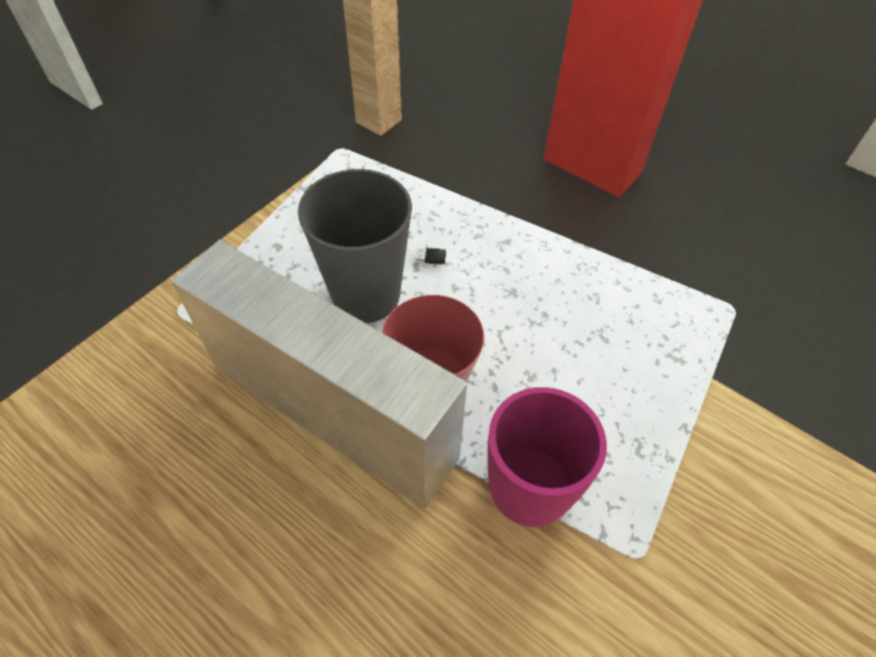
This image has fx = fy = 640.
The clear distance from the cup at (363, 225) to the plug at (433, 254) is 2.8 centimetres.
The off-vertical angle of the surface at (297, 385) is 0 degrees.
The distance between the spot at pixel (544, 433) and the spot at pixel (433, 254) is 21.7 centimetres.
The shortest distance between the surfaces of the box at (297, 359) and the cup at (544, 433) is 1.9 centimetres.
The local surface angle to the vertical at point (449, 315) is 10 degrees.
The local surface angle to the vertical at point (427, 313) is 10 degrees.
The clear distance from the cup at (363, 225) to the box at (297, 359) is 4.3 centimetres.
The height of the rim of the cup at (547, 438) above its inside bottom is 8.1 centimetres.
